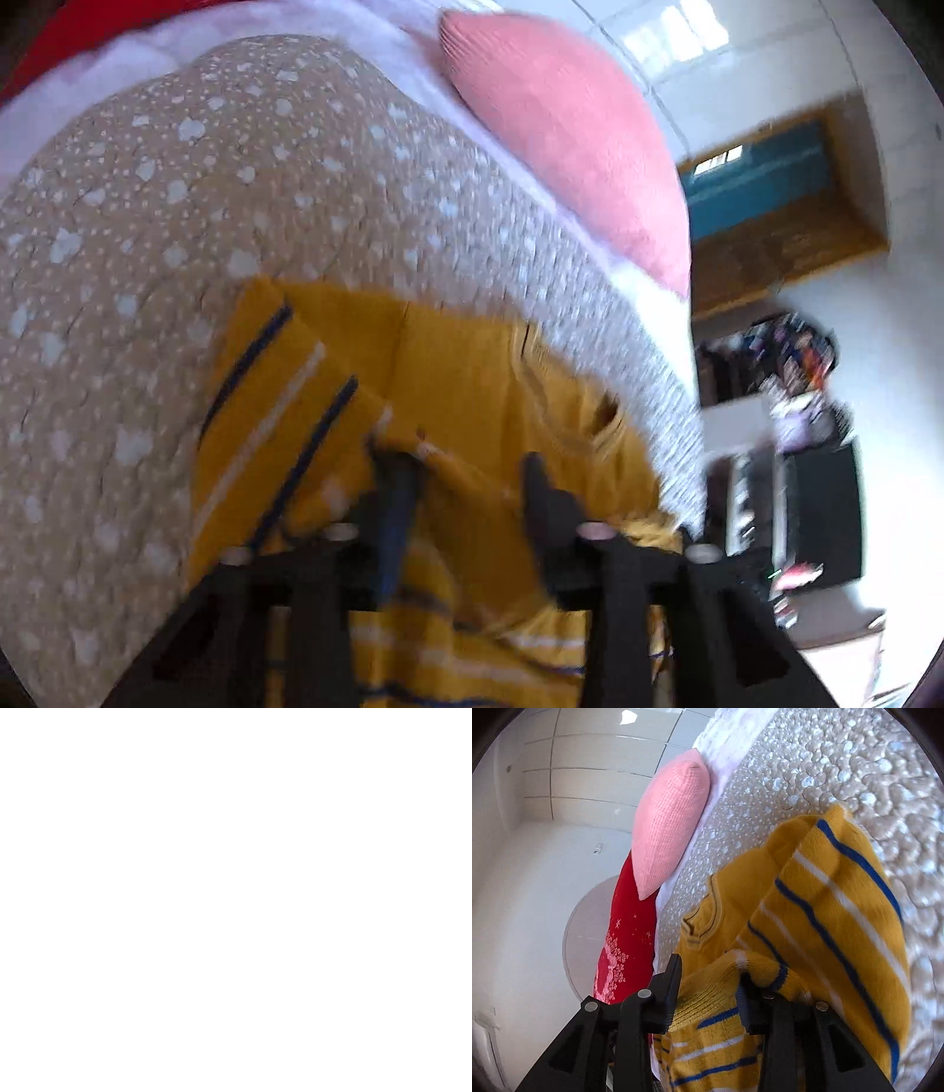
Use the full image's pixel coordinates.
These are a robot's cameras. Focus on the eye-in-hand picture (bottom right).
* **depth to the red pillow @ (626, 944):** 60.2 cm
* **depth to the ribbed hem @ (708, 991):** 9.6 cm
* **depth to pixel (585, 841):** 163.9 cm
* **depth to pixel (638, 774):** 137.5 cm
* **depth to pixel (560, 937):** 121.4 cm
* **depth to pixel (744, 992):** 7.9 cm
